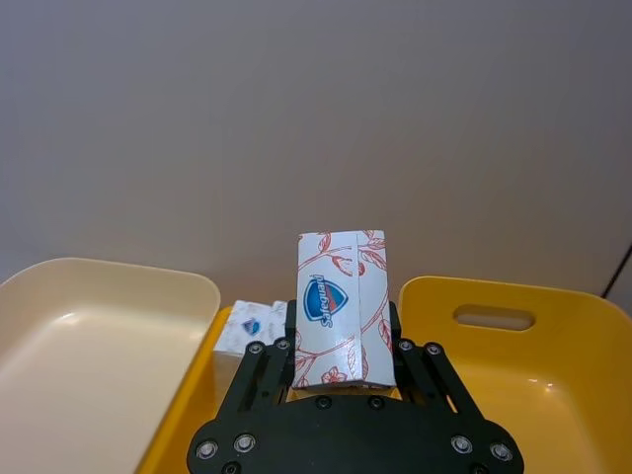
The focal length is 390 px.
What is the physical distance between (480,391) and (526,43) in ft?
1.090

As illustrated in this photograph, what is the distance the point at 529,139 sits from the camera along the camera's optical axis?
0.293m

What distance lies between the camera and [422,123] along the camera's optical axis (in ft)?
0.988

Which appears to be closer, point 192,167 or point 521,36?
point 521,36

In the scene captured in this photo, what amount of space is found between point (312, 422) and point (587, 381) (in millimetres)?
386

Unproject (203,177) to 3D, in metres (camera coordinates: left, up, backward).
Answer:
(0.107, 0.056, -0.365)

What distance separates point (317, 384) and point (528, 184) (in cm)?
26.4

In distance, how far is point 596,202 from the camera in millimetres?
311

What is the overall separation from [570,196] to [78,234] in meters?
0.493

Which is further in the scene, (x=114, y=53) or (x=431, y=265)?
(x=431, y=265)

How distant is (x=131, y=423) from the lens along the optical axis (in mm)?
374

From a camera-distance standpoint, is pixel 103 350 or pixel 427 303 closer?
pixel 427 303

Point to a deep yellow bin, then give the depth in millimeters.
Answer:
(533, 365), 415 millimeters

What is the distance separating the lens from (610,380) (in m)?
0.349

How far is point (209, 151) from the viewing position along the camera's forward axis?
1.144 feet

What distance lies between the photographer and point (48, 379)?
16.16 inches

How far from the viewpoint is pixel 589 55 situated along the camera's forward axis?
25.6cm

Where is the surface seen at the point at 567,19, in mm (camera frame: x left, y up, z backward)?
(-160, 140, -247)
